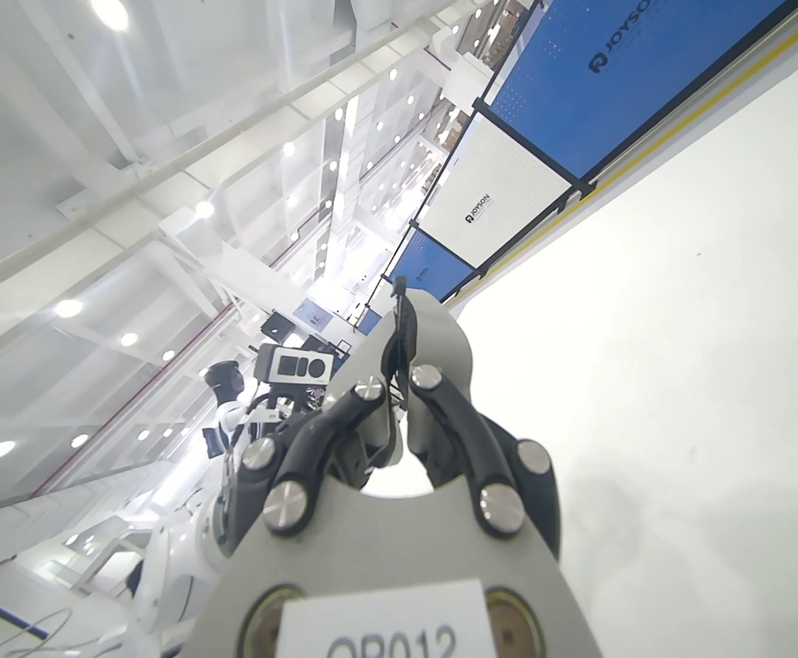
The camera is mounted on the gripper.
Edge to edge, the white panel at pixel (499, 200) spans 0.93 metres.
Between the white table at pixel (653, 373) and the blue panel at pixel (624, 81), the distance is 2.36 metres.
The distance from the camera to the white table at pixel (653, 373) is 0.22 metres.
